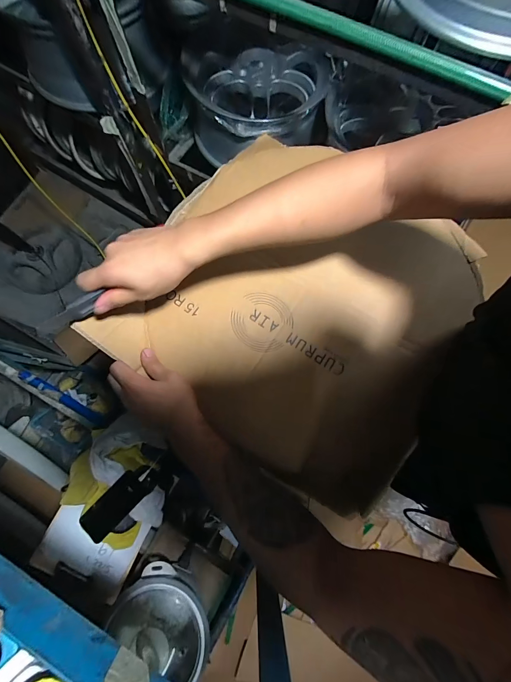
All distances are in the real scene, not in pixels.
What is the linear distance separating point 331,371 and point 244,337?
13.7 centimetres

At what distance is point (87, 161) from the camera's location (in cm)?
160.6

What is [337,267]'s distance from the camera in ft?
1.47

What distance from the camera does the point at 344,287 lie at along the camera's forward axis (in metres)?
0.45

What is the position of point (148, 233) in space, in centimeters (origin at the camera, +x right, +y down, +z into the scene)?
(-12.3, -12.4, 32.9)

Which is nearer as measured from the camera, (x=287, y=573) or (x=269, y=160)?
(x=287, y=573)

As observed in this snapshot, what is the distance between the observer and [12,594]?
247 millimetres

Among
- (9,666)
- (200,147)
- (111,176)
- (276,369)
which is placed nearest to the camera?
(9,666)

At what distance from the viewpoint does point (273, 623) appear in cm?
41.1

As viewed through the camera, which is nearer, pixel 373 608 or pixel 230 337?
pixel 373 608

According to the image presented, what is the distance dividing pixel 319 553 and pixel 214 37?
141.1cm

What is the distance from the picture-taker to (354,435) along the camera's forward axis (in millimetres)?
393

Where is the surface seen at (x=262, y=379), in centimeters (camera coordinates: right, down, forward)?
(1.0, 5.7, 41.5)

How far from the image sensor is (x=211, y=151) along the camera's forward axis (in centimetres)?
100.4

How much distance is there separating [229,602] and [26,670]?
0.61 metres

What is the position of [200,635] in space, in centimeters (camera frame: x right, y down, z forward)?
(-10.5, 55.8, 54.2)

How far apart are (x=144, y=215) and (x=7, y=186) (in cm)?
81.7

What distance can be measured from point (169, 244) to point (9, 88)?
6.937 ft

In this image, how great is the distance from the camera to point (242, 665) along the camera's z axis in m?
1.21

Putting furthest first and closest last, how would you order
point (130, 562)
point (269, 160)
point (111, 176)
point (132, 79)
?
point (111, 176) > point (132, 79) > point (130, 562) > point (269, 160)

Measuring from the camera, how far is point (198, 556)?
0.73 metres

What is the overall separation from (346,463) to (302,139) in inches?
42.43

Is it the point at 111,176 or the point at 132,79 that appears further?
the point at 111,176
